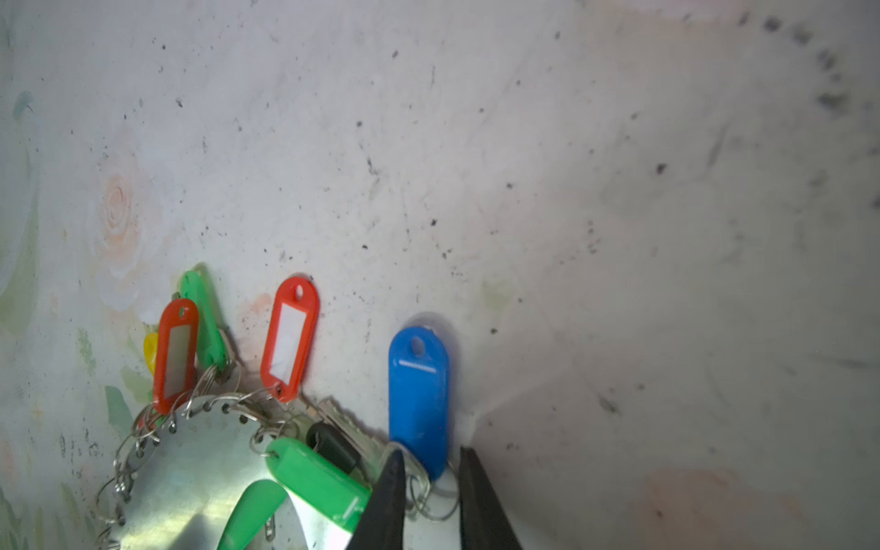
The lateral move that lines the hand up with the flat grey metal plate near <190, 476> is 10.3 cm left.
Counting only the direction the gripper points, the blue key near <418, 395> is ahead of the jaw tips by 1.1 cm.
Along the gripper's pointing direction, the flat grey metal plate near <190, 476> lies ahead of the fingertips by 2.5 cm.
